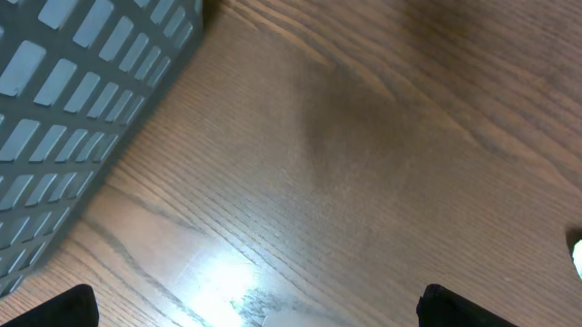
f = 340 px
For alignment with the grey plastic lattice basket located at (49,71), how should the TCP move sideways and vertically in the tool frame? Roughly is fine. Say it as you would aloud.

Ten centimetres left / five centimetres up

